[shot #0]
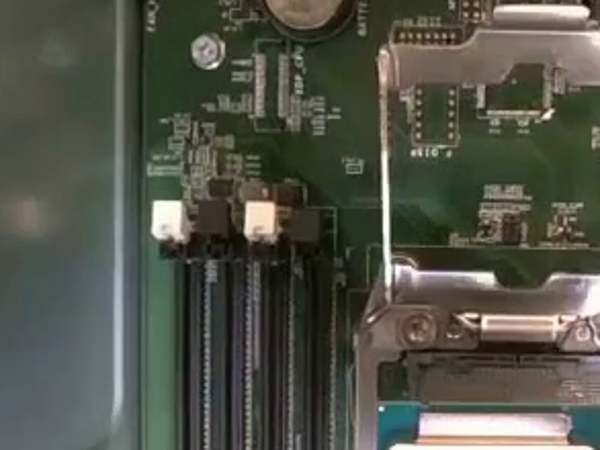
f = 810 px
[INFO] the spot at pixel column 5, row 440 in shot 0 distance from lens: 0.151 m
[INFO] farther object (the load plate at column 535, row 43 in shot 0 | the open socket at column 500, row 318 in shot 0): the open socket
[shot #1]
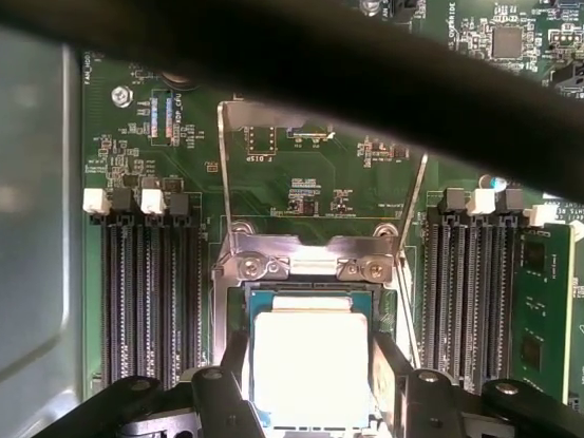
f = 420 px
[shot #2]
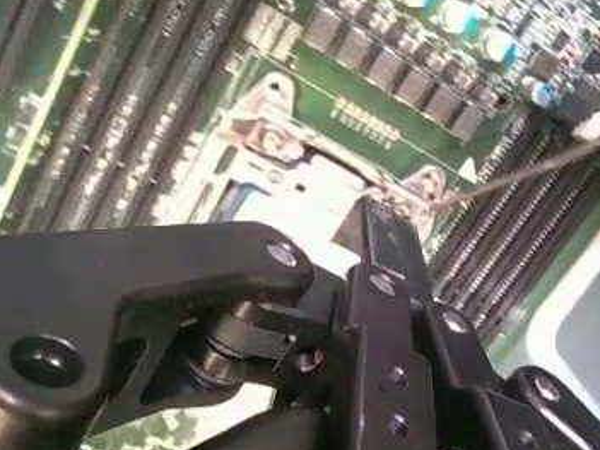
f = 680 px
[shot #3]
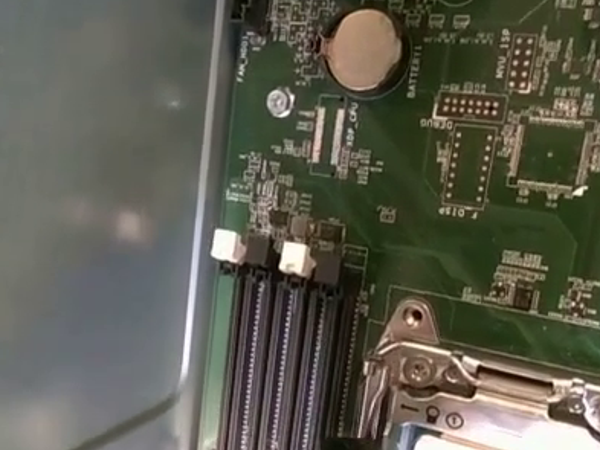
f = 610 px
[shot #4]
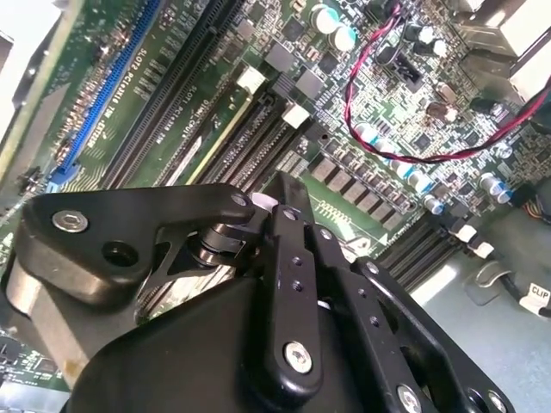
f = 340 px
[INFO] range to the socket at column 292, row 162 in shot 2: 0.203 m
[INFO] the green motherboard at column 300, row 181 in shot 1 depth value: 0.160 m
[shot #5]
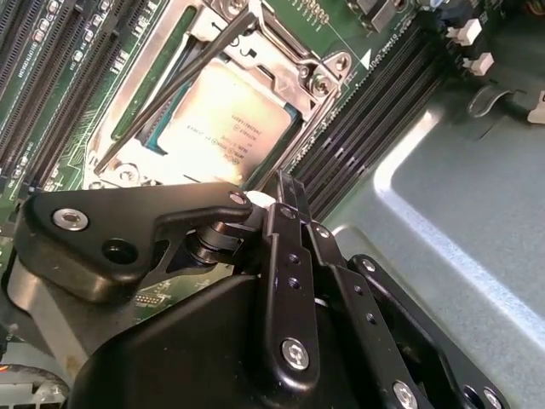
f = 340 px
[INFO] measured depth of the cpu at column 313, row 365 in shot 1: 0.153 m
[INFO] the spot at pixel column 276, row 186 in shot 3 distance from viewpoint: 0.173 m
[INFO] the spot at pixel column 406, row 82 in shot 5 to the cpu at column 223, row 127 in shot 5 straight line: 0.089 m
